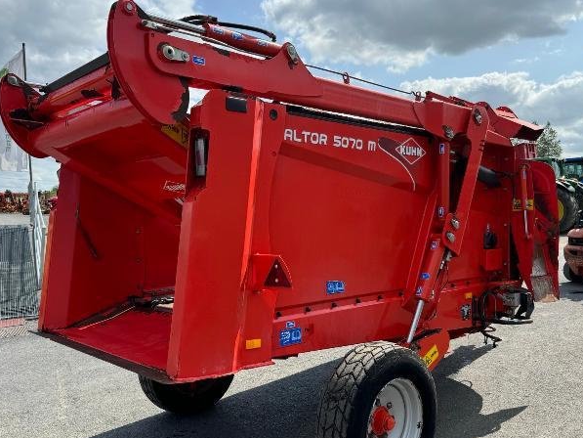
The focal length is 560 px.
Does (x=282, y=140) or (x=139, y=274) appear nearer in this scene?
(x=282, y=140)

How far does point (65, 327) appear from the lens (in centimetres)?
425

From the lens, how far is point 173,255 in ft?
16.1

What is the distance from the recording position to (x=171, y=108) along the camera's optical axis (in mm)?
2906

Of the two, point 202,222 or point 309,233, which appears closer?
point 202,222

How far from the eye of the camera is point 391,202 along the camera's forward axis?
13.1 ft

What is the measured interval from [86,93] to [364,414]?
2.56m

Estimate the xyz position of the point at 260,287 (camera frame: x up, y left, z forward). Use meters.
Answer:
(-0.38, 0.17, 3.09)

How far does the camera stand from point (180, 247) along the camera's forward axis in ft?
9.31

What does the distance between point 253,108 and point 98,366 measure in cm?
439

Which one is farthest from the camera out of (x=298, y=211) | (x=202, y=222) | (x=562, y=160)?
(x=562, y=160)

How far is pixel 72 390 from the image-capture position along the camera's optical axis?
5.53 metres

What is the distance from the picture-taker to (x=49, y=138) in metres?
4.02

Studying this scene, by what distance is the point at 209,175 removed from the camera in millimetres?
2901

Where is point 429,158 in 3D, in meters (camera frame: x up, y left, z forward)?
(0.45, -1.03, 4.23)

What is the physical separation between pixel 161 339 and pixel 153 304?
783 millimetres

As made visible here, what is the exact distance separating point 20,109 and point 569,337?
253 inches

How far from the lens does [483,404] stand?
15.8ft

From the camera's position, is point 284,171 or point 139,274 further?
point 139,274

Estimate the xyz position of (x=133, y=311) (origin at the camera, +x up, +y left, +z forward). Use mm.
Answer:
(-746, 1278, 4548)

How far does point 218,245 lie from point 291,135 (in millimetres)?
847

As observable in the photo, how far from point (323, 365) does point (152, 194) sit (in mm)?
2791

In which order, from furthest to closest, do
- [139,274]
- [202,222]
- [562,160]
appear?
[562,160] → [139,274] → [202,222]
